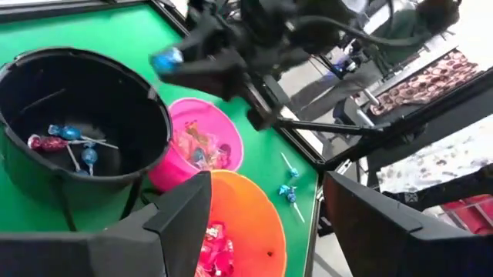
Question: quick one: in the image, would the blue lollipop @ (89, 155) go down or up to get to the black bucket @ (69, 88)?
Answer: up

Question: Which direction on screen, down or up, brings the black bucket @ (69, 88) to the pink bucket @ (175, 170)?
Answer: down

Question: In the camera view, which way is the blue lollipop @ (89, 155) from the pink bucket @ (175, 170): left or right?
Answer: left

